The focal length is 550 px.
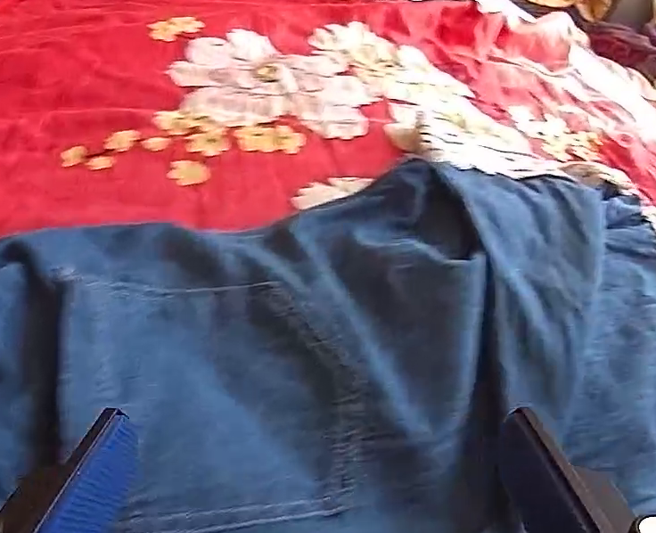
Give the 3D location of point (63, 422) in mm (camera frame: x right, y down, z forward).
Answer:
(-82, 48, 151)

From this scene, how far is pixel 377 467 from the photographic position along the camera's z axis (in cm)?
20.2

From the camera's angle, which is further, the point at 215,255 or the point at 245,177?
the point at 245,177

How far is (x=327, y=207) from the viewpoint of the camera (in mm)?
302

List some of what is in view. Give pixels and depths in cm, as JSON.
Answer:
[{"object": "red floral bedspread", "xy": [102, 94], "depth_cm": 34.8}]

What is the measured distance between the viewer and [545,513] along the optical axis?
0.08 m

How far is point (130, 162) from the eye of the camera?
0.31 metres

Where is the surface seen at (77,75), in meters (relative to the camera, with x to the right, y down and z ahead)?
(-0.180, -0.139, 0.350)

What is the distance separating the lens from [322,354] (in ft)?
0.73

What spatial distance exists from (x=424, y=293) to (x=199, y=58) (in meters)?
0.27

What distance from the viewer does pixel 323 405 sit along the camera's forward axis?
0.21 metres

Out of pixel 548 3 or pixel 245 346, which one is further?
pixel 548 3

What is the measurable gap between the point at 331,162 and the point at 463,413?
0.620 feet

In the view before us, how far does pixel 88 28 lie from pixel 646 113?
2.398 ft

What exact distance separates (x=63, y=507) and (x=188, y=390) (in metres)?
0.12

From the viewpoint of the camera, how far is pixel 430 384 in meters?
0.23

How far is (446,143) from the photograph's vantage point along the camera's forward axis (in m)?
0.41

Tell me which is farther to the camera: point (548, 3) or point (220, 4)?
point (548, 3)
